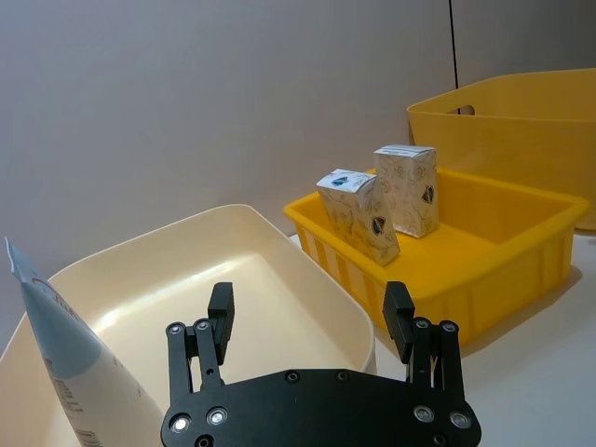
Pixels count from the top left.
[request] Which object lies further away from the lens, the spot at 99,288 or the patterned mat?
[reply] Patterned mat not found.
